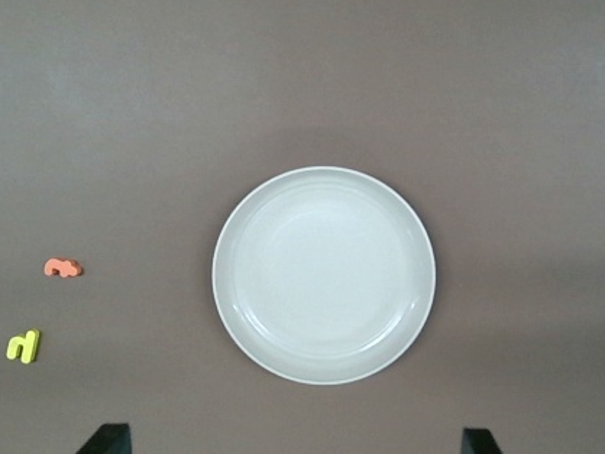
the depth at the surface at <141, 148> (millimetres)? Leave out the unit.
522
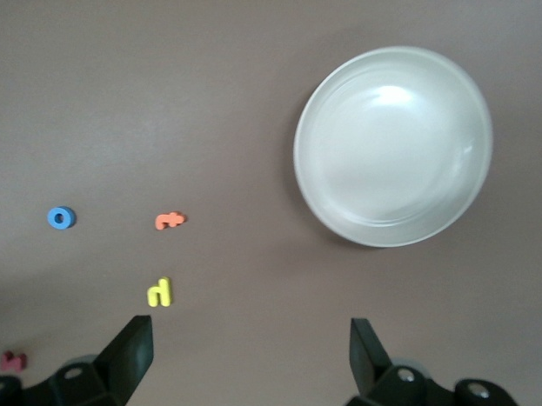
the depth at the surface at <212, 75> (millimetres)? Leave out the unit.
350
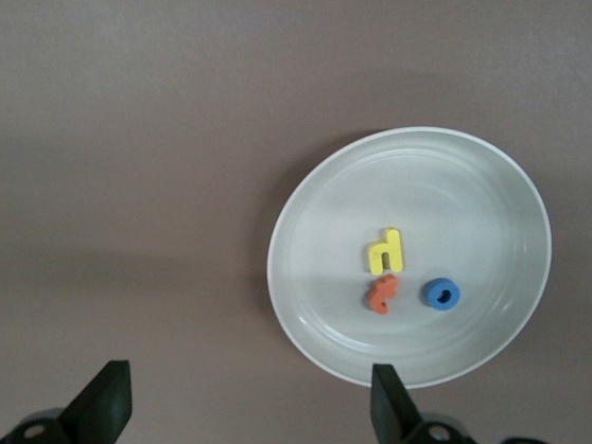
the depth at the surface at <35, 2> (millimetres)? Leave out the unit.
261
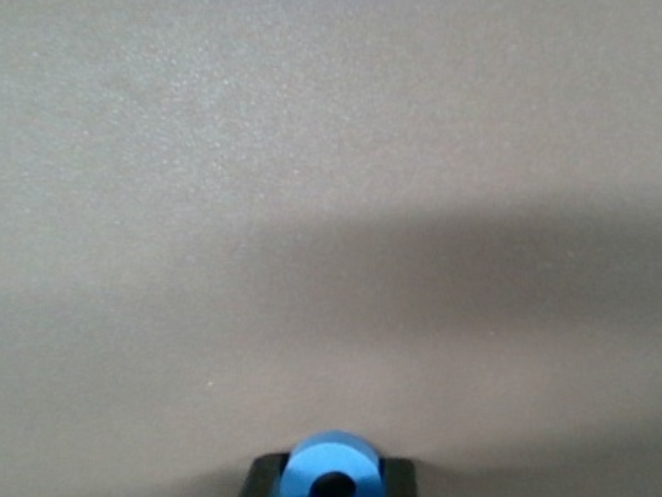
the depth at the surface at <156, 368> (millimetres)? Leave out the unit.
161
